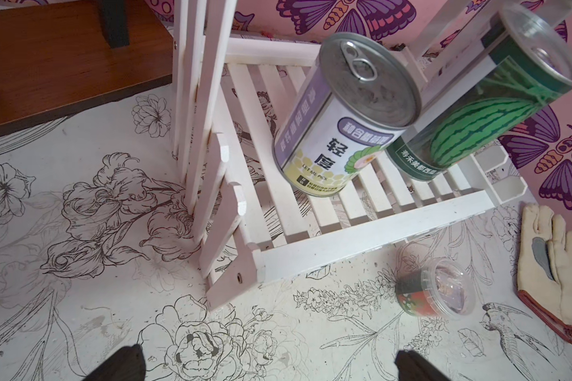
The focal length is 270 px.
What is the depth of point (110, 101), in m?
0.338
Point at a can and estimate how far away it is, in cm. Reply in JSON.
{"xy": [358, 101], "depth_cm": 15.6}
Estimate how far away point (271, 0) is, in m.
0.467
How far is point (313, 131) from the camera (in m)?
0.175
